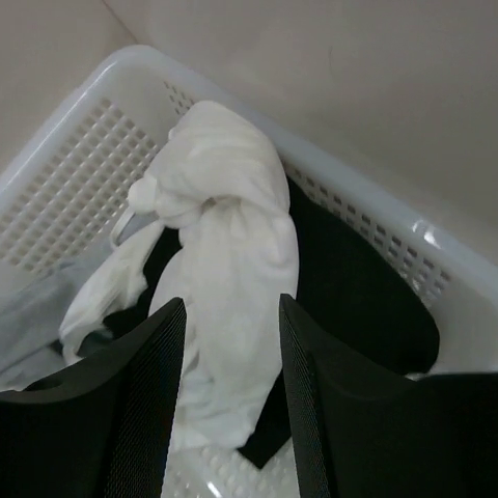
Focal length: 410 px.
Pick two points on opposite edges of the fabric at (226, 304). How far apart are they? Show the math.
Physical size ~ 22.2 cm
Opposite edges: (193, 108), (249, 433)
Size in pixels = sqrt((249 - 193)**2 + (433 - 108)**2) = 330 px
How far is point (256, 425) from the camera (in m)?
0.278
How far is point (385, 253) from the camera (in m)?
0.236
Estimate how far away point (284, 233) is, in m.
0.201
